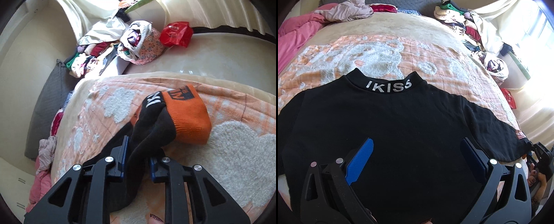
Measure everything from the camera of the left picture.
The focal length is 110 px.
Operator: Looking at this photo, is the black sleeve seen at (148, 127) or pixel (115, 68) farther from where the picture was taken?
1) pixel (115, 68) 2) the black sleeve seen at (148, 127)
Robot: 1)
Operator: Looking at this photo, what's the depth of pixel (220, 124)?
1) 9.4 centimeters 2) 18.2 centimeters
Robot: 1)
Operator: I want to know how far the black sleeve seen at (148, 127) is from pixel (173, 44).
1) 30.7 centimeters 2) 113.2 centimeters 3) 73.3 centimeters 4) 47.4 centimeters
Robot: 2)
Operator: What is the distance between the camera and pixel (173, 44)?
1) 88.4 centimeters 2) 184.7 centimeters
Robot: 1)
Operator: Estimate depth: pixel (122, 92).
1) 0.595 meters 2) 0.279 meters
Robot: 2)
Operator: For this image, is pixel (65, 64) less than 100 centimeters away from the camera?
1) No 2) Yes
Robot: 1)
